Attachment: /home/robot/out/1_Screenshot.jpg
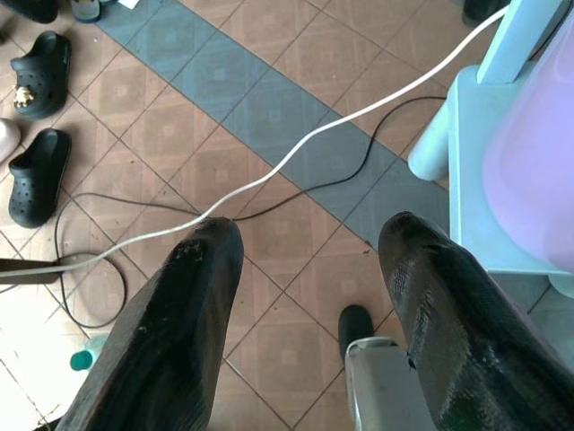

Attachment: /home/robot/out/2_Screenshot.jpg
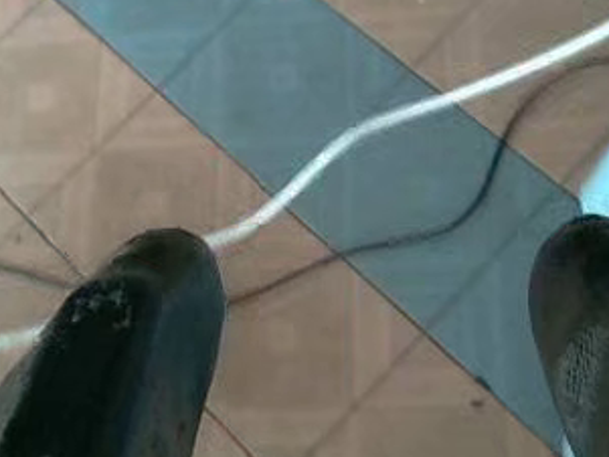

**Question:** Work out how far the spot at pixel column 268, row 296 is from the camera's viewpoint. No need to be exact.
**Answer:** 32 inches.

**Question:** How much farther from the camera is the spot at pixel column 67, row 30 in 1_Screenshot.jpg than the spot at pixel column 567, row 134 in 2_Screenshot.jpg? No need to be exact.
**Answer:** 8 inches.

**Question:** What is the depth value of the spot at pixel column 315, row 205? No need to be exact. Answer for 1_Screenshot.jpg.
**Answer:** 32 inches.

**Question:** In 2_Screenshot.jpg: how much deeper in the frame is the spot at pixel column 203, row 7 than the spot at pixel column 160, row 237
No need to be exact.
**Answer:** 32 inches.

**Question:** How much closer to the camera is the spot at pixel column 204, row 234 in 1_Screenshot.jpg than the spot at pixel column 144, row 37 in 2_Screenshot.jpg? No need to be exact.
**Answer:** 32 inches.

